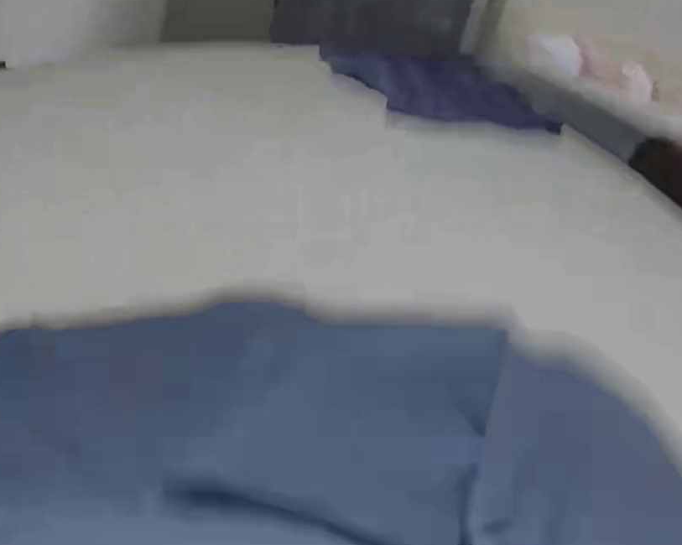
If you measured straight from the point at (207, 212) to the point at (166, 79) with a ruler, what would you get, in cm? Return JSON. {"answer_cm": 46.3}
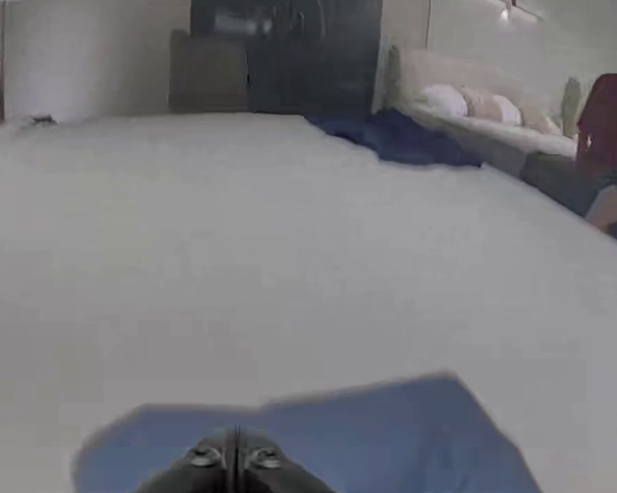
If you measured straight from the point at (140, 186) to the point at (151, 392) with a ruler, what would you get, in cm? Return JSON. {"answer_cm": 40.4}
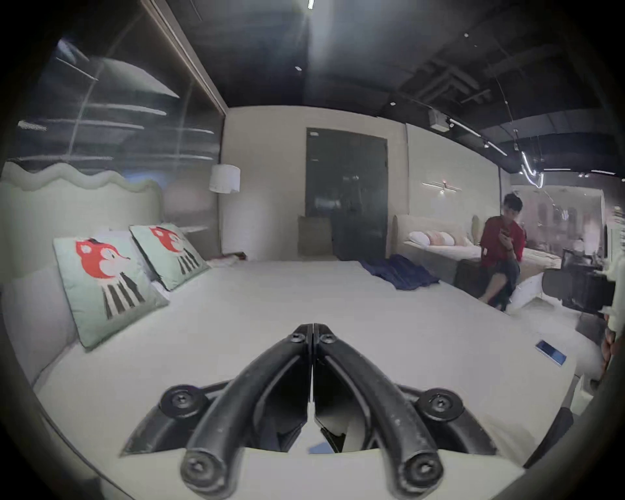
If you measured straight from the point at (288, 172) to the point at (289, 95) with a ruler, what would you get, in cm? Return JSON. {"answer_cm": 146.3}
